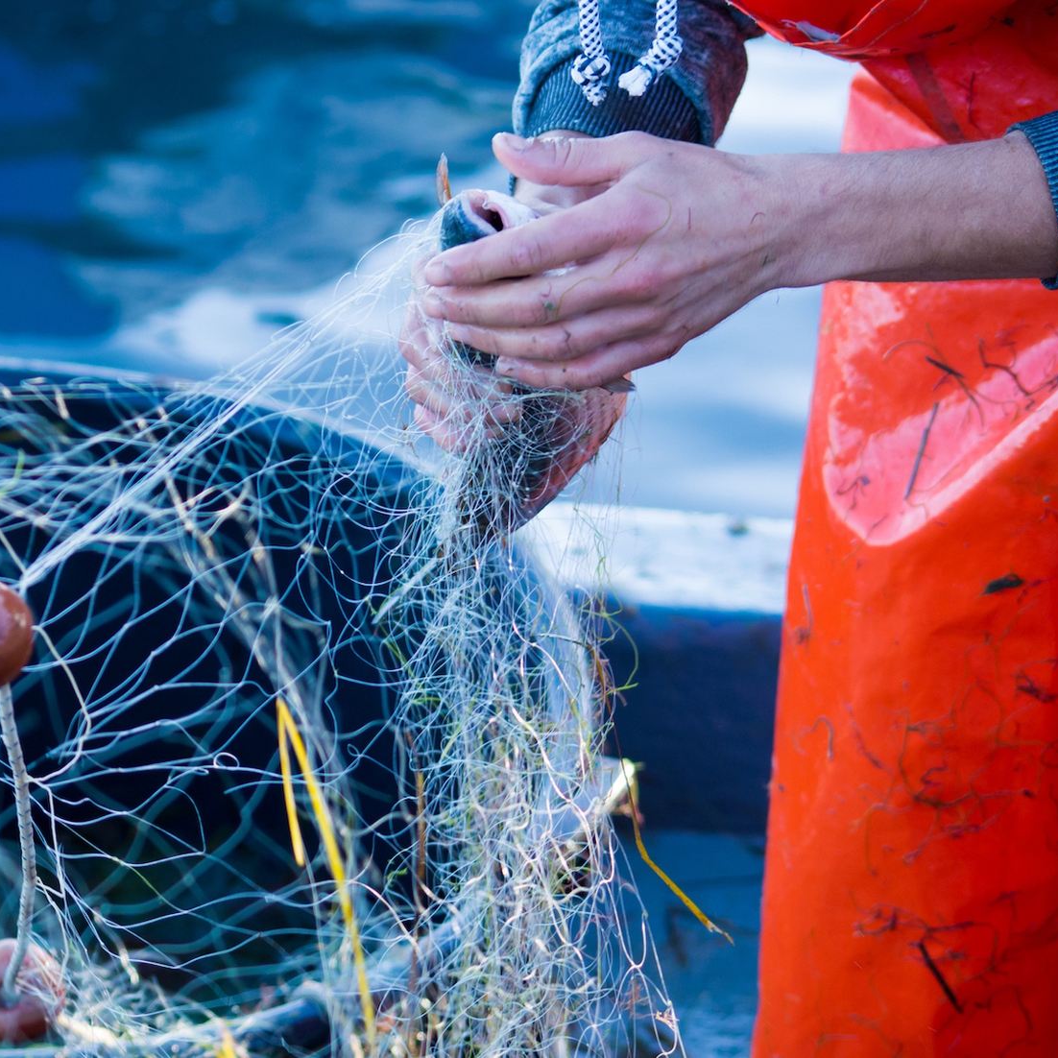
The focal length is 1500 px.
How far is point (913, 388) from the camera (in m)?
0.873
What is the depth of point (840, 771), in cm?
89.6
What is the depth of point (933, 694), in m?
0.854
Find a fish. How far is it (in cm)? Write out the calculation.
Location: (544, 413)
Endpoints: (484, 191), (544, 503)
Size in pixels = sqrt((544 - 484)^2 + (503 - 191)^2) = 318 px
True size: about 17.5 cm
Depth = focal length * true size / size in pixels = 1500 * 17.5 / 318 = 82.5 cm
